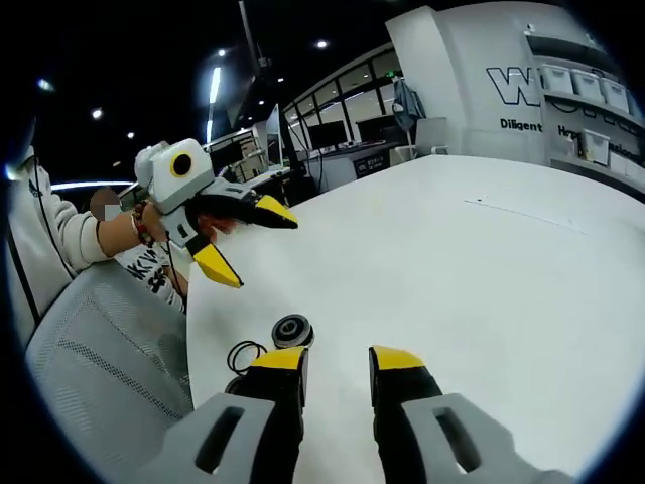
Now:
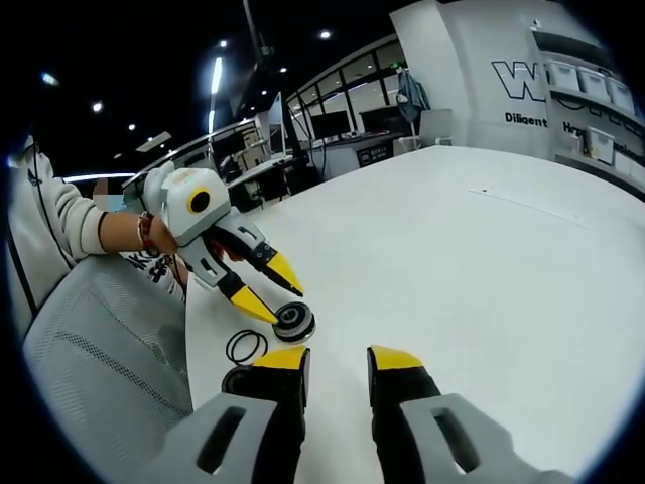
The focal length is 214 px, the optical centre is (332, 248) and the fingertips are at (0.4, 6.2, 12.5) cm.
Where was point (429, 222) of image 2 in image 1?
[425, 233]
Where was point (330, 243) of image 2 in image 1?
[327, 255]
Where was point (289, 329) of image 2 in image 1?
[289, 340]
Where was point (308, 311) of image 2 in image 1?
[307, 323]
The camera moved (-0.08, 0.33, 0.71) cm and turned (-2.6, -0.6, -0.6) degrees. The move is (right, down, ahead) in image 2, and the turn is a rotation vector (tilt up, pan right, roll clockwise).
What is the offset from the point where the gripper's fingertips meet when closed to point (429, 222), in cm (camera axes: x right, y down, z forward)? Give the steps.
Match in image 1: (425, 233)
Lens distortion: small
Corrected for the turn = (425, 233) rotated by (2.6, 0.6, 0.6) degrees = (428, 224)
Disparity in y = 224 - 222 = 2 px, too small to triangulate
Depth ≈ 31.3 cm
Right of the camera ≈ 15.4 cm
Down from the camera ≈ -4.1 cm
From the fingertips = (right, down, depth) - fingertips = (15.4, -4.1, 31.3) - (0.4, 6.2, 12.5) = (15.0, -10.3, 18.8) cm
Between the fingers? no
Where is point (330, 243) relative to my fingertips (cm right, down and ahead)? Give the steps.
Match in image 1: (327, 255)
Lens distortion: small
Corrected for the turn = (327, 255) rotated by (2.6, 0.6, 0.6) degrees = (329, 245)
Disparity in y = 245 - 243 = 2 px, too small to triangulate
Depth ≈ 33.7 cm
Right of the camera = (x - centre x) × depth / focal length = (330 - 332) × 33.7 / 214 = -0.3 cm
Down from the camera = (y - centre y) × depth / focal length = (243 - 248) × 33.7 / 214 = -0.8 cm
From the fingertips = (right, down, depth) - fingertips = (-0.3, -0.8, 33.7) - (0.4, 6.2, 12.5) = (-0.7, -7.0, 21.2) cm
Between the fingers? no
